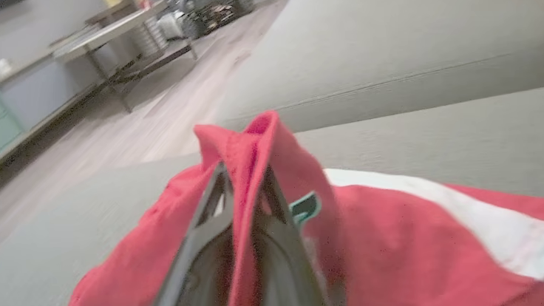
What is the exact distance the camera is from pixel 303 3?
95.1 centimetres

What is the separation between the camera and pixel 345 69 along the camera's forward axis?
0.554 m

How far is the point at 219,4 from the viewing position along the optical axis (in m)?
3.215

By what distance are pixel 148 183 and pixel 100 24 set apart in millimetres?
2854

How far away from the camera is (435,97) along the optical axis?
49.0cm

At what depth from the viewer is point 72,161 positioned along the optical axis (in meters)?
1.819

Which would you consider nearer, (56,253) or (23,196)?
(56,253)

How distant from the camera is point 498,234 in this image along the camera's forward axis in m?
0.200

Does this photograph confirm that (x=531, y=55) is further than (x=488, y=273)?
Yes

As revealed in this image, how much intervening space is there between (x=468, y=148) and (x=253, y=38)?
226.8 cm

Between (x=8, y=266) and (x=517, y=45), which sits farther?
(x=517, y=45)

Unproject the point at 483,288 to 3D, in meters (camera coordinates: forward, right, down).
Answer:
(0.168, 0.092, 0.059)

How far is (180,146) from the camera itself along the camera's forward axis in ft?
4.698

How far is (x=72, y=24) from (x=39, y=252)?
9.874 ft

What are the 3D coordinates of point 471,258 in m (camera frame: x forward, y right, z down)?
(0.184, 0.095, 0.050)

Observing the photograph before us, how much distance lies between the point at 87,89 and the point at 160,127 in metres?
1.176

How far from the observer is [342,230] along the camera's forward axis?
0.195 metres

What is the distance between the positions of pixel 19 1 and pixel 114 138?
1.499m

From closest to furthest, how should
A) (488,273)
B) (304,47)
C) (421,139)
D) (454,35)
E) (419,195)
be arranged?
(488,273), (419,195), (421,139), (454,35), (304,47)

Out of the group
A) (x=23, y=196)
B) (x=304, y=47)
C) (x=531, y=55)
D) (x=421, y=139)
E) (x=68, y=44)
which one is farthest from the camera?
(x=68, y=44)

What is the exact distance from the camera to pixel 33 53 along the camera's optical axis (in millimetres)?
2476

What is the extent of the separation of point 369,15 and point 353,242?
552 millimetres

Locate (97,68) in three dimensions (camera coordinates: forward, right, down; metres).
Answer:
(2.408, -1.211, -0.586)
